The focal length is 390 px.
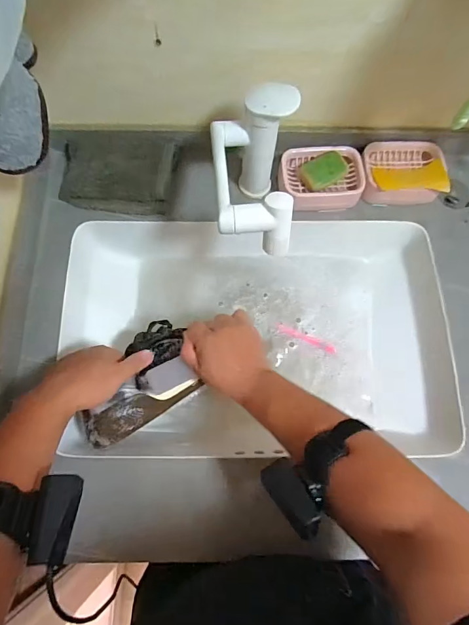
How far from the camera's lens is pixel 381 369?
62.2 cm

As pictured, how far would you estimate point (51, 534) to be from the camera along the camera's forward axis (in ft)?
1.049

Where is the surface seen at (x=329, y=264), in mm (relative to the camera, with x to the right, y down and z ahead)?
(164, -83, 670)

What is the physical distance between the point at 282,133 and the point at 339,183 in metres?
0.121

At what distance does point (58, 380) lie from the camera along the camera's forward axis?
43.5 cm

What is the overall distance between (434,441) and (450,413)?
1.84 inches

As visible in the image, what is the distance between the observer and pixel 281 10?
460mm

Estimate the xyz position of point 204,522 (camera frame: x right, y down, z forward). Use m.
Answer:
(-0.038, 0.263, 0.489)

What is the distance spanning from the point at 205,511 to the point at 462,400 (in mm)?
376

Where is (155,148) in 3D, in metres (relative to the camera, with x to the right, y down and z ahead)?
(-0.117, -0.244, 0.580)

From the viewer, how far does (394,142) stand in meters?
0.622

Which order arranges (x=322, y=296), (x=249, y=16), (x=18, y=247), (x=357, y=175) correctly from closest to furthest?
1. (x=249, y=16)
2. (x=18, y=247)
3. (x=357, y=175)
4. (x=322, y=296)

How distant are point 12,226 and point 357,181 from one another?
19.80 inches

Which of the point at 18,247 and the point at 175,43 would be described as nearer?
the point at 175,43

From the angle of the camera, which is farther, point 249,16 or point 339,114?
point 339,114

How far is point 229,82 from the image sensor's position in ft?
1.750

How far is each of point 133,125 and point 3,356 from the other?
1.162ft

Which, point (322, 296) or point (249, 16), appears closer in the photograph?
point (249, 16)

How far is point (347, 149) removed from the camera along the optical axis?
61.5cm

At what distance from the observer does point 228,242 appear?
638mm

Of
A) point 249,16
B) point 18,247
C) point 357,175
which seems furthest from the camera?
point 357,175

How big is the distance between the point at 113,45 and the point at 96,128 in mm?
102

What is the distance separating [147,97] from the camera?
0.518 meters
